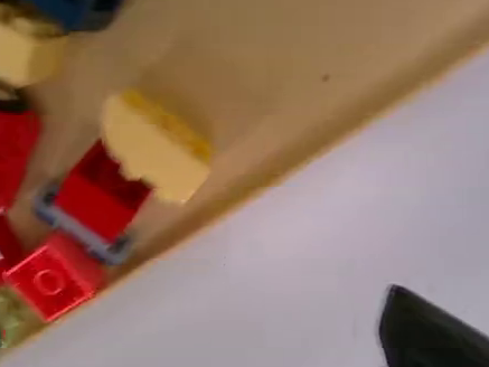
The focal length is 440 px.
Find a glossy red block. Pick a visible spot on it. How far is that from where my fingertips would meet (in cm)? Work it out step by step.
Where the fingertips would meet: pixel (187, 313), depth ≈ 9.5 cm
Glossy red block: pixel (57, 279), depth ≈ 20.6 cm
Ahead = object depth − fingertip depth = 20.6 − 9.5 = 11.1 cm
Right of the fingertips ≈ -6.1 cm
Down from the fingertips ≈ 2.4 cm
Distance = √(ahead² + right² + down²) = √(11.1² + (-6.1)² + 2.4²) = 12.9 cm
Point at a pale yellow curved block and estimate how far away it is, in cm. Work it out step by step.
Position in the image: (157, 148)
Edges: (103, 114), (204, 181)
Apparent size = √((204 − 103)² + (181 − 114)²) = 121 px
Real size ≈ 4.6 cm
Distance from the camera = focal length × real size / apparent size = 440 × 4.6 / 121 = 16.7 cm
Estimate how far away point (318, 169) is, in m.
0.19
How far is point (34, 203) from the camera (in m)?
0.20
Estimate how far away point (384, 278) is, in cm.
20.5
